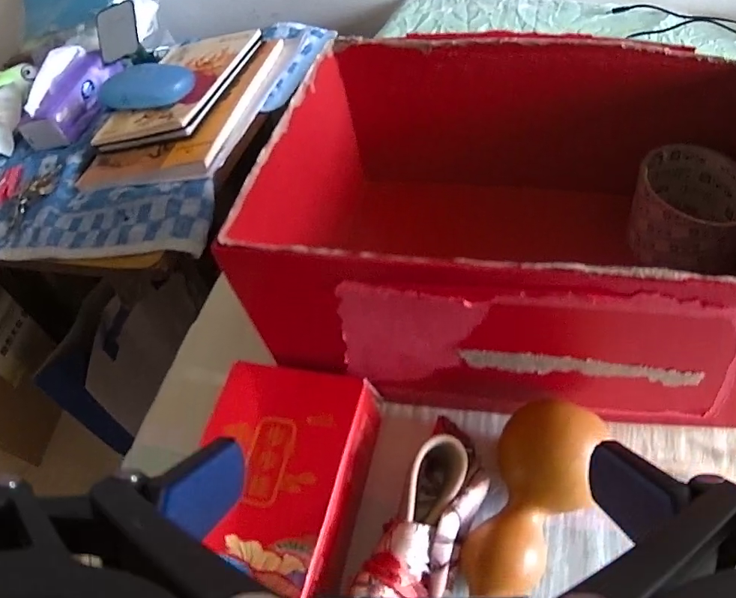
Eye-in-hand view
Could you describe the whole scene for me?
A large open red box with worn edges sits on a pale surface, with a roll of tape inside it. In front of it are a smaller decorated red box, a bundle of patterned fabric and a shiny brown gourd, with the dark jaws of a gripper at the bottom of the view. To the left, books, a blue case and a purple tissue pack rest on a blue and white checked cloth.
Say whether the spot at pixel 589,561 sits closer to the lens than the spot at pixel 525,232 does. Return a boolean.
true
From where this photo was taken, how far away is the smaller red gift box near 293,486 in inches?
Looks like 10.4 inches.
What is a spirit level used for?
A spirit level is used to check whether a surface is perfectly horizontal or vertical.
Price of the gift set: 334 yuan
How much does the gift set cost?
The gift set costs 334 yuan.
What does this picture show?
It shows a gripper's view of an open red box with a smaller red box, a patterned fabric item and a brown gourd in front of it.
